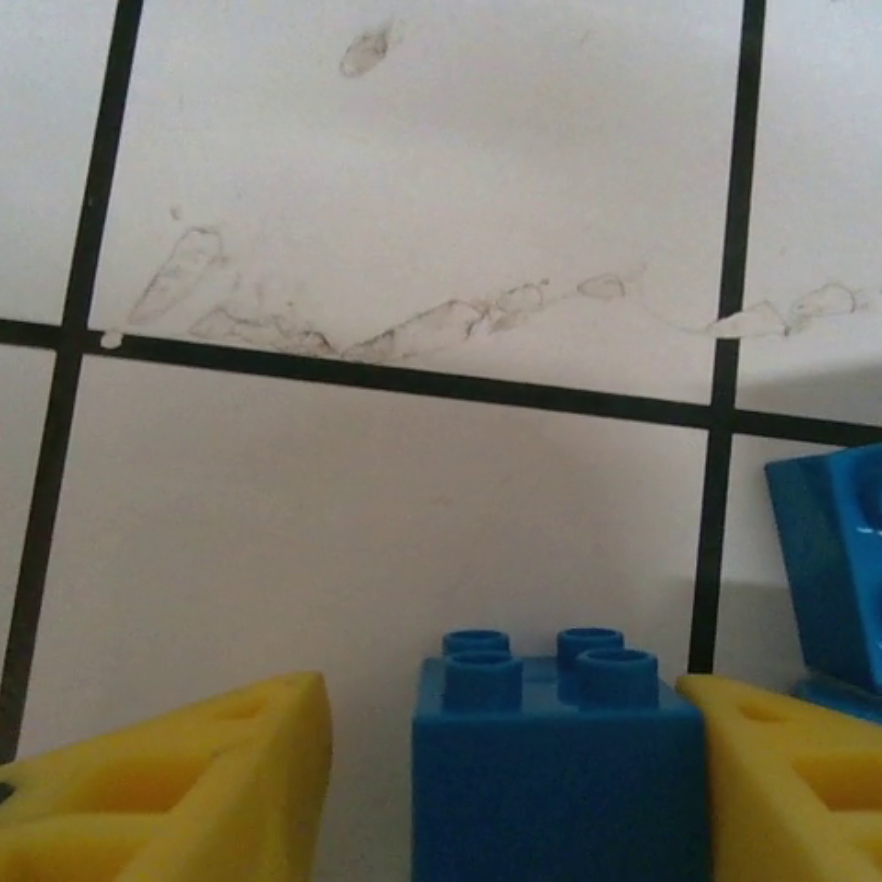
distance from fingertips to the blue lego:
0.7 inches
